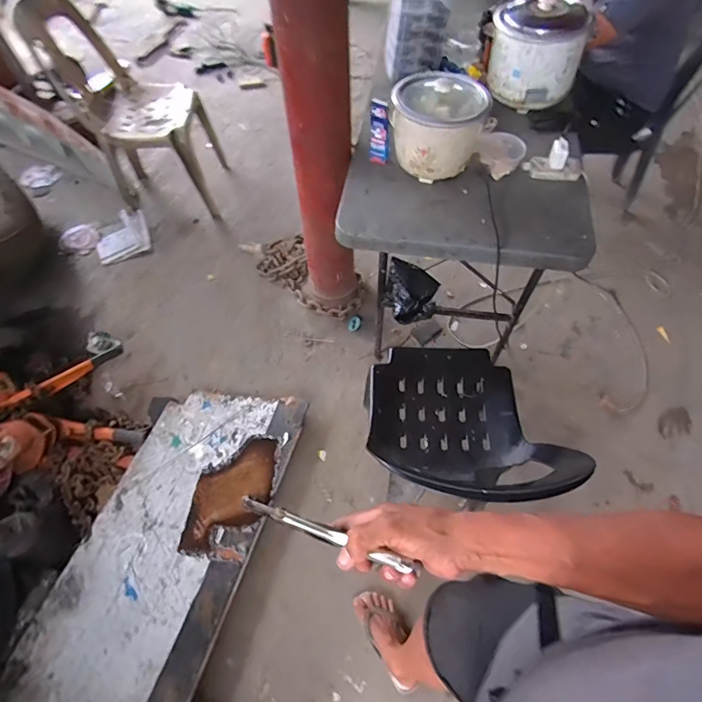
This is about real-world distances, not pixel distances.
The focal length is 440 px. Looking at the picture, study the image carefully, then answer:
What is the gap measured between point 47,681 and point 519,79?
6.782 ft

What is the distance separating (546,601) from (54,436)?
1567 mm

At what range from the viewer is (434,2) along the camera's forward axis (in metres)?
1.199

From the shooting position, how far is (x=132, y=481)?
1.415 m

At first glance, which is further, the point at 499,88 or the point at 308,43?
the point at 499,88

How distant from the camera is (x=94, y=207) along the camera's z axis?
7.144 feet

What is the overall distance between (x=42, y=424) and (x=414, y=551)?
4.970 ft

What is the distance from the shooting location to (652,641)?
0.953ft

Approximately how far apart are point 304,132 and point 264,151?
4.447ft

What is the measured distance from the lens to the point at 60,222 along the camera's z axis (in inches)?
84.80

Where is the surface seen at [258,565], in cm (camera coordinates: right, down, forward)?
(-26.8, 62.3, 128.0)

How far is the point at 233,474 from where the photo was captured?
540 millimetres

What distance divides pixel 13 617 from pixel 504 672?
1.454 meters

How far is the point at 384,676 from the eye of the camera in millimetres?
1202

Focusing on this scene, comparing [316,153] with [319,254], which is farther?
[319,254]

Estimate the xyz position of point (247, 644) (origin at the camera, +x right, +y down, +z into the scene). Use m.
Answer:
(-0.286, 0.814, 1.220)

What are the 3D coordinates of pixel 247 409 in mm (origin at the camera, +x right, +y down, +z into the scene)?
(-363, 205, 1535)

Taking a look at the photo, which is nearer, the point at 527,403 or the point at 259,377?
the point at 527,403

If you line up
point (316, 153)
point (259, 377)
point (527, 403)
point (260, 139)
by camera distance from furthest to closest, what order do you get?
point (260, 139), point (259, 377), point (527, 403), point (316, 153)

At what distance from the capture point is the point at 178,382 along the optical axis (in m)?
1.640

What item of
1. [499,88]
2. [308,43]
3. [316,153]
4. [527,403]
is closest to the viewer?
[308,43]

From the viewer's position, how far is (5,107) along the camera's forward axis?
5.665 ft

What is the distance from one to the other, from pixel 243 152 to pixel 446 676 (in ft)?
7.864
